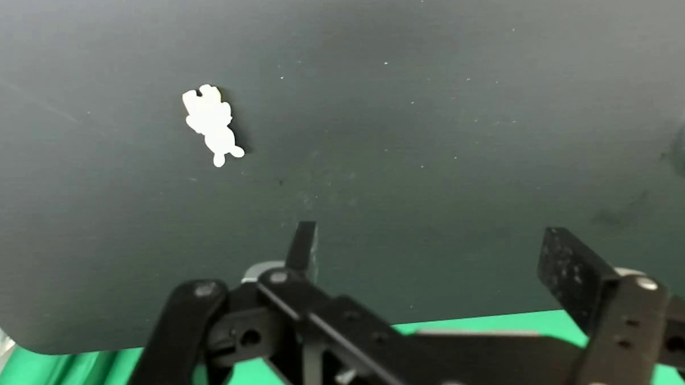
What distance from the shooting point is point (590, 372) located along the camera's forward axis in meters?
0.073

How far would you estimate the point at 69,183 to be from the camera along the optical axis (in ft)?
1.875

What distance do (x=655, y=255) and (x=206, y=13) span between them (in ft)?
2.498

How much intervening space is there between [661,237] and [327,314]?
761 mm

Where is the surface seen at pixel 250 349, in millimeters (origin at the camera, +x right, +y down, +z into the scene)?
(-25, 42, 112)

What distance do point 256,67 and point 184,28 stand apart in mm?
84

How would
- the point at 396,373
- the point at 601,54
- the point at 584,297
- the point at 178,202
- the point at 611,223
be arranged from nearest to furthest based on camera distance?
the point at 396,373 < the point at 584,297 < the point at 601,54 < the point at 178,202 < the point at 611,223

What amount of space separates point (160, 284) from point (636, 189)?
2.443 ft

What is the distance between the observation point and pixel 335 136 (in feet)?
1.755

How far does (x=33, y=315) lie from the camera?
2.393 feet

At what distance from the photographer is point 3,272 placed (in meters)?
0.666

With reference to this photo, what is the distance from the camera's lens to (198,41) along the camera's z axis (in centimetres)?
46.4

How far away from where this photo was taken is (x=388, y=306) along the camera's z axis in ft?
2.419

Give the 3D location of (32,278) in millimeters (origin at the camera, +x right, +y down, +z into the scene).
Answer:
(-493, 138, 678)

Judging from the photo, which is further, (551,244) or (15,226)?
(15,226)

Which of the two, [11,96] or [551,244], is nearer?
[551,244]

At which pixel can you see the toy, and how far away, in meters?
[210, 122], 0.501 meters

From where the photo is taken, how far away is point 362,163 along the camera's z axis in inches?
22.00
